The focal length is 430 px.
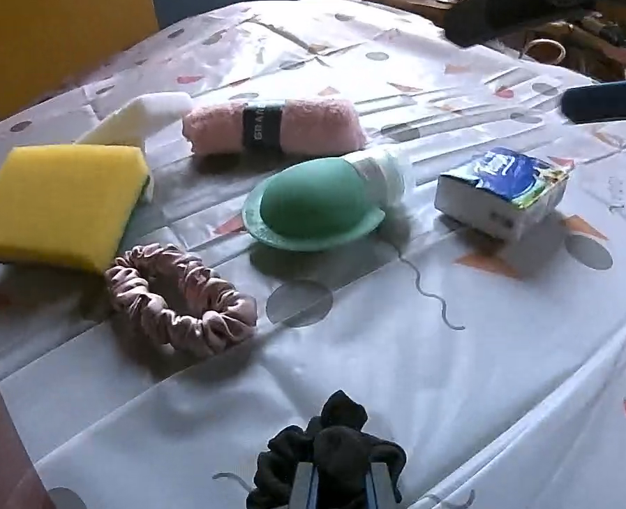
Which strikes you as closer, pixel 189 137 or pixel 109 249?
pixel 109 249

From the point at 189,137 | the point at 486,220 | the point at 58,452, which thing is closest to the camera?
the point at 58,452

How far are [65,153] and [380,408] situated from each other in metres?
0.22

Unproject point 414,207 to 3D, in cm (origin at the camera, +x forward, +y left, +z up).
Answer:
(24.4, -5.8, 2.8)

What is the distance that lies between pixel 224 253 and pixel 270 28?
459mm

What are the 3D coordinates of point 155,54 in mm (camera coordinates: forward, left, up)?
(625, 257, 344)

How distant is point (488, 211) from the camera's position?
21.1 cm

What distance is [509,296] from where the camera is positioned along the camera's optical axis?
186 mm

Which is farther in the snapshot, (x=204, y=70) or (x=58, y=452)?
(x=204, y=70)

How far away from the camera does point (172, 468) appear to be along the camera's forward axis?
12.8cm

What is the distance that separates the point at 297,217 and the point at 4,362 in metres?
0.16

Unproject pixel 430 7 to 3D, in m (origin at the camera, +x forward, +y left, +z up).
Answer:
(0.859, -0.252, 0.595)

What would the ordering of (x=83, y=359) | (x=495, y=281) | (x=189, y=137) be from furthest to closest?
(x=189, y=137) → (x=495, y=281) → (x=83, y=359)

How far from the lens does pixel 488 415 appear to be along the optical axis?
0.450 feet

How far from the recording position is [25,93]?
0.71m

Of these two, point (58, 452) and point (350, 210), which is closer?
point (58, 452)

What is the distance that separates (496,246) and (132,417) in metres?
0.19

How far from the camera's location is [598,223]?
23.5cm

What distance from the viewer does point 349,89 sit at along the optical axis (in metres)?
0.41

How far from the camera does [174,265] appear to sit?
18.9cm

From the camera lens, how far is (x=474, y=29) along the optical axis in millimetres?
119

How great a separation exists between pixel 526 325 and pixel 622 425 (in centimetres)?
6.2

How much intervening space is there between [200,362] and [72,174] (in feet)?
0.44
